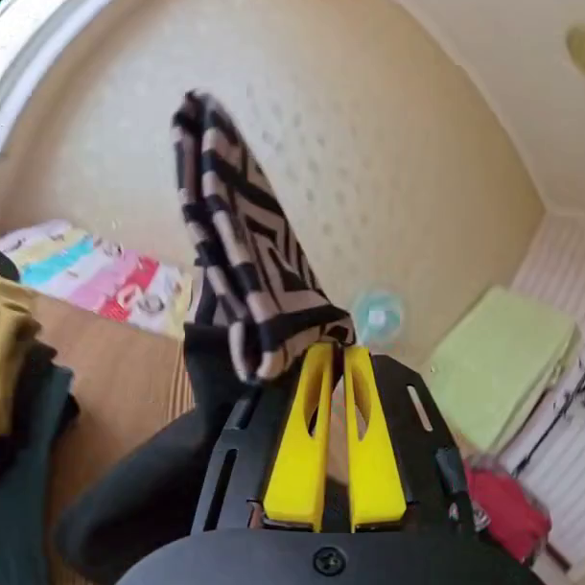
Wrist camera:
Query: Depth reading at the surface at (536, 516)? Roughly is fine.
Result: 0.5m
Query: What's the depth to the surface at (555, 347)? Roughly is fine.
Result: 1.8m
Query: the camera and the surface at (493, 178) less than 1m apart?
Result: nope
